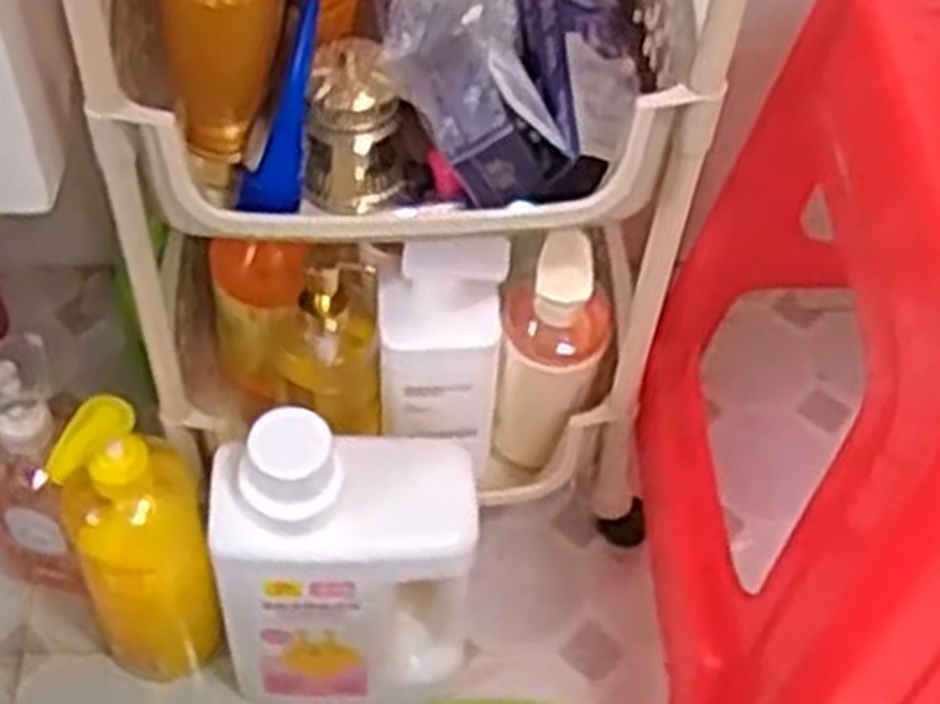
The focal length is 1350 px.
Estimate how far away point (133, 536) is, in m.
0.792
